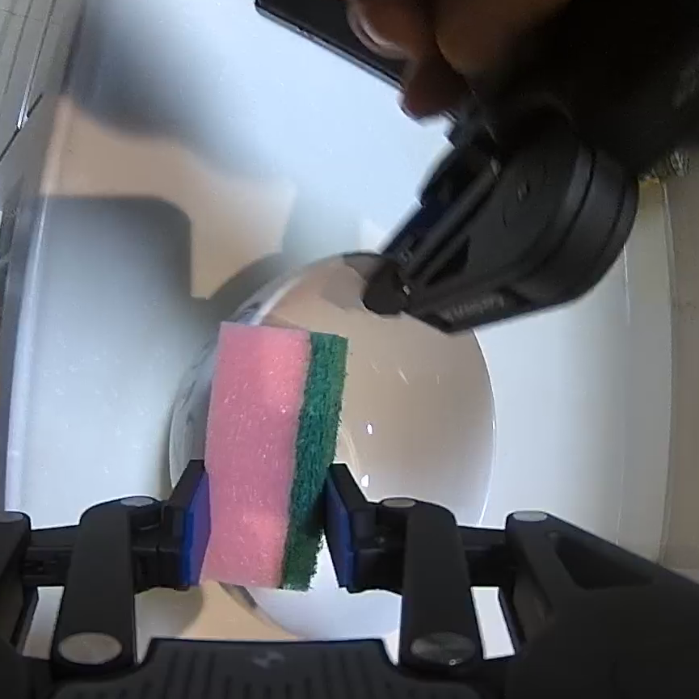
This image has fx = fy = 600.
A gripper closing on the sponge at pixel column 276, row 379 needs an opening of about 27 millimetres.
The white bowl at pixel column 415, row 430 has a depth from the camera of 253 millimetres.
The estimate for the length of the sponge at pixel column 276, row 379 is 58 millimetres.
